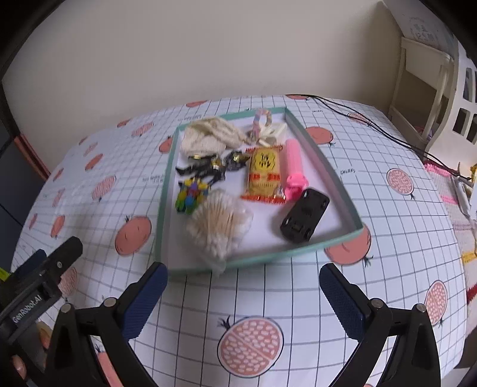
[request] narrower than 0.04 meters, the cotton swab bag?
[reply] no
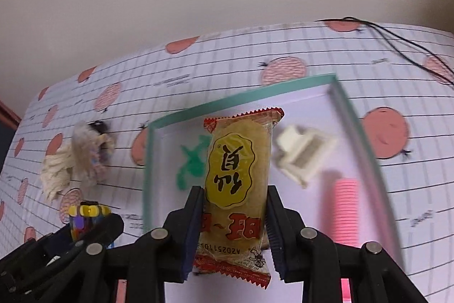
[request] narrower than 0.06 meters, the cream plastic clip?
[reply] yes
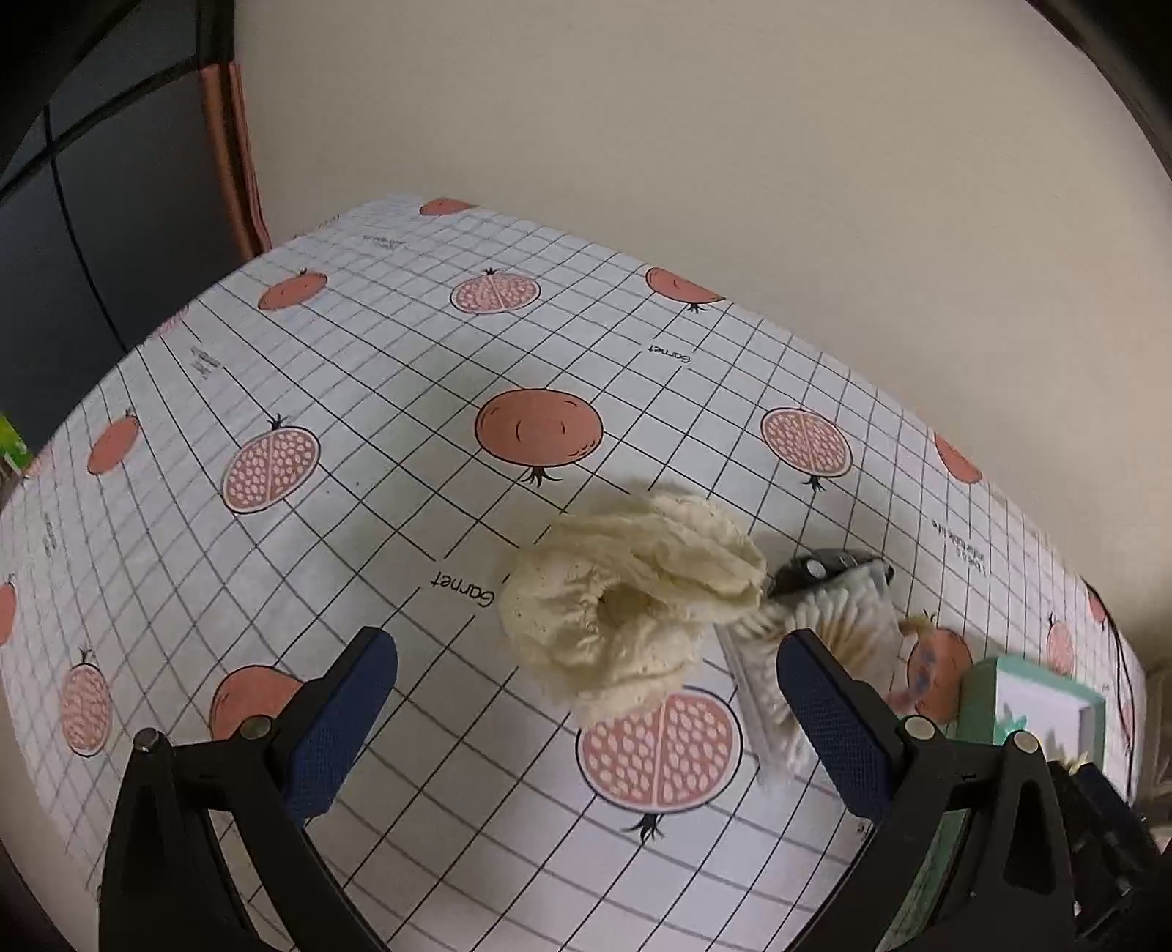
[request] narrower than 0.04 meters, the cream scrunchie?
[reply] no
